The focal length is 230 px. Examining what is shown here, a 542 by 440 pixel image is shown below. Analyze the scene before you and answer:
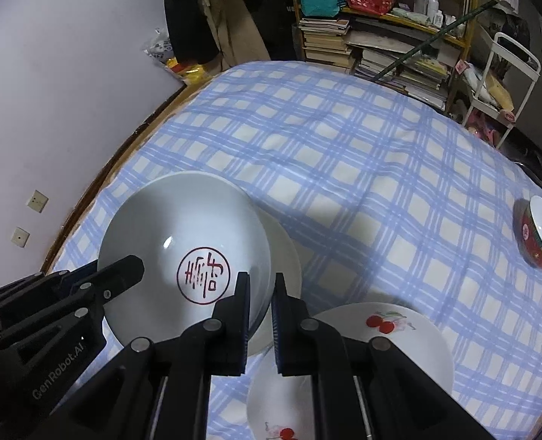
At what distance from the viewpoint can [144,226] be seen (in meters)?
0.144

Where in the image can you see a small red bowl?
(540, 234)

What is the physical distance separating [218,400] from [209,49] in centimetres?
110.4

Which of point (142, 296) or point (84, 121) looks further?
point (84, 121)

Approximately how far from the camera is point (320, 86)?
339mm

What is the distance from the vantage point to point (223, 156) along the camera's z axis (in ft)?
0.980

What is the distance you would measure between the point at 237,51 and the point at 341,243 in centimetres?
102.5

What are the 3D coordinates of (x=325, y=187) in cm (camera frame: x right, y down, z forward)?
(6.1, -3.6, 25.5)

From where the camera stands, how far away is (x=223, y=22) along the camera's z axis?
0.693 meters

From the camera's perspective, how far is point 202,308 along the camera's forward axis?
14.5 cm

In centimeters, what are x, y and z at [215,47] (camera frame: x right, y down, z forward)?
(-22.7, -74.4, 77.8)

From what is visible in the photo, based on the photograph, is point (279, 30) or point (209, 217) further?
point (279, 30)

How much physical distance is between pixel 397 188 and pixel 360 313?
14.7cm

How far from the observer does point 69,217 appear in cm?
82.6

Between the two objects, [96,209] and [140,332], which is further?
[96,209]

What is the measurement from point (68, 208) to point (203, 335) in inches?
47.42

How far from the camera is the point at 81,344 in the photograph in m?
0.060

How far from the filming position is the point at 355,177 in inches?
10.10

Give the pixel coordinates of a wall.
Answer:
(52,82)
